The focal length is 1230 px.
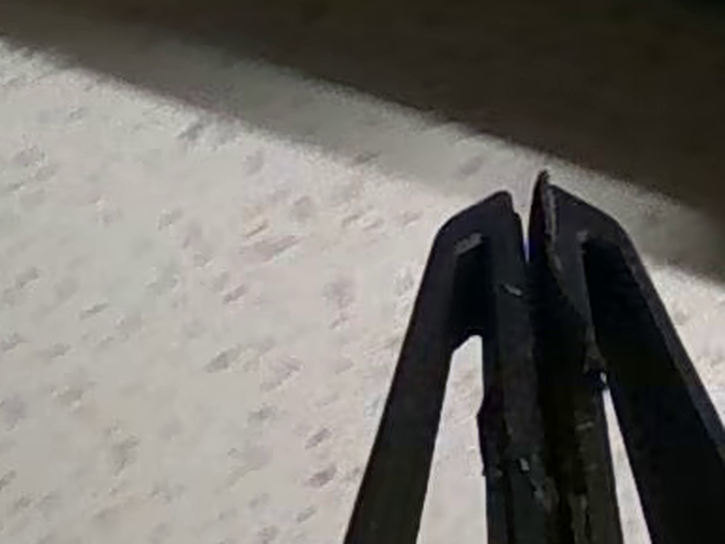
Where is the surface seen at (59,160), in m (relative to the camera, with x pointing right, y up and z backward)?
(-0.055, 0.020, -0.227)

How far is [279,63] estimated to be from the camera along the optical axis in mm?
225

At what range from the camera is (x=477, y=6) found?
0.222m

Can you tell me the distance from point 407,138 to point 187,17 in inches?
1.82

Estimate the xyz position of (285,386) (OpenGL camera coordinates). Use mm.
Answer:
(-13, -21, -219)

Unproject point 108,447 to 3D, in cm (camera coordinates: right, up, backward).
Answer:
(-4.5, -3.1, -22.2)

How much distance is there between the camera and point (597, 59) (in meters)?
0.219

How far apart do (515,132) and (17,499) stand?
0.110m

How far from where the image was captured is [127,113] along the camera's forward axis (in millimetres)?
227

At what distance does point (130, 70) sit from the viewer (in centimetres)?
22.7

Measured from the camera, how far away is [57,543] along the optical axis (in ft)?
0.725

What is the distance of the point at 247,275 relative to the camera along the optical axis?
0.727 ft

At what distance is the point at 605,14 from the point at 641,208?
36mm

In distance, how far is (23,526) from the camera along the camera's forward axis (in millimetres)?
222

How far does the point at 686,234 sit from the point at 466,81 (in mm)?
48

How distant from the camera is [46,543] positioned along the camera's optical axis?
22.1 cm

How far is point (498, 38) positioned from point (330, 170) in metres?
0.038

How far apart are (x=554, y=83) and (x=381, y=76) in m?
0.031
